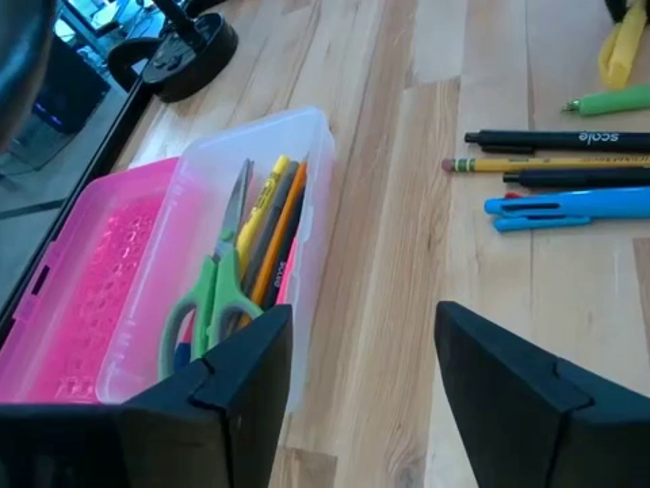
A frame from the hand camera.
Is distance camera to the pink lid @ (94,293) smaller than 200 millimeters?
Answer: No.
Please tell me the depth of the supply box @ (295,176) as seen from the camera. I need it in millimeters.
Answer: The depth of the supply box @ (295,176) is 327 millimeters.
what's the real distance the supply box @ (295,176) to the pink lid @ (94,293)
I need it in millimeters.
Answer: The segment joining the supply box @ (295,176) and the pink lid @ (94,293) has a length of 210 millimeters.
Compute the depth of the surface at (624,349) in camera coordinates. I need it in millimeters.
Answer: The distance between the lens and the surface at (624,349) is 182 millimeters.
